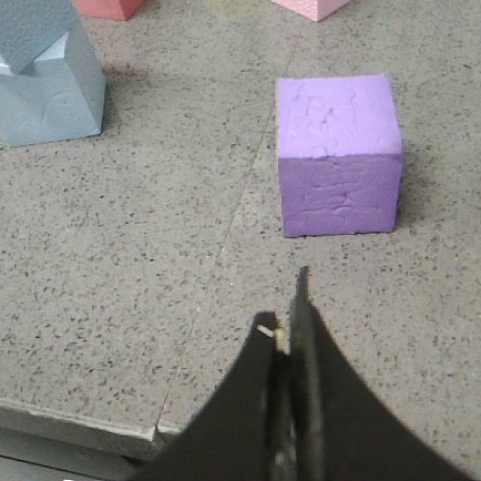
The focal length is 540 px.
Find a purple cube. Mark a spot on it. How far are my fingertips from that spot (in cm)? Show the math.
Where the fingertips would meet: pixel (291, 351), depth: about 11.7 cm
Purple cube: pixel (339, 129), depth: about 25.8 cm
Ahead = object depth - fingertip depth = 25.8 - 11.7 = 14.1 cm
Right of the fingertips: about 2.6 cm
Down from the fingertips: about -6.7 cm
Distance = sqrt(ahead^2 + right^2 + down^2) = sqrt(14.1^2 + 2.6^2 + (-6.7)^2) = 15.8 cm
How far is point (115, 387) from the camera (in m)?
0.244
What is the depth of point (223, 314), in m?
0.264
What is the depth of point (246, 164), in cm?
33.0
